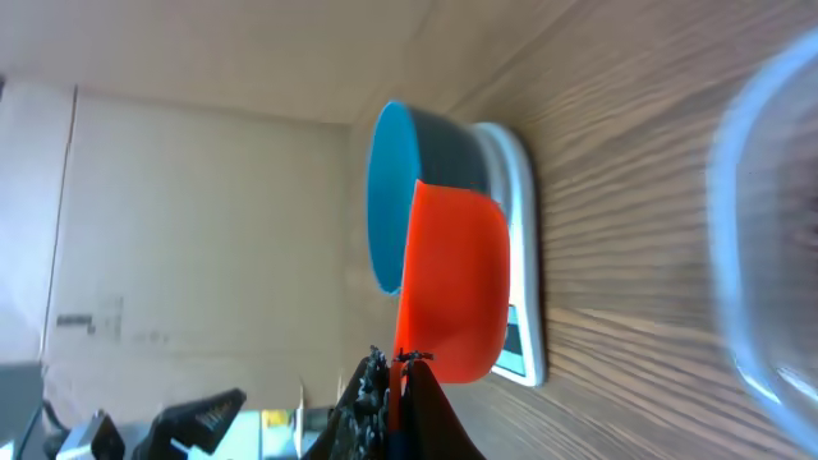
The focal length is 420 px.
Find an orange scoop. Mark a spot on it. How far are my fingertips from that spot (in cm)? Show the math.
Where the fingertips would meet: pixel (404, 380), depth ≈ 9.5 cm
Orange scoop: pixel (453, 314), depth ≈ 11.4 cm
Ahead = object depth - fingertip depth = 11.4 - 9.5 = 1.9 cm
Right of the fingertips ≈ 1.3 cm
Down from the fingertips ≈ -1.1 cm
Distance = √(ahead² + right² + down²) = √(1.9² + 1.3² + (-1.1)²) = 2.6 cm
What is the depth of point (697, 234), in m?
0.205
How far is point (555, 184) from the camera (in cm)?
30.9
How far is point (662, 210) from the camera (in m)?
0.224
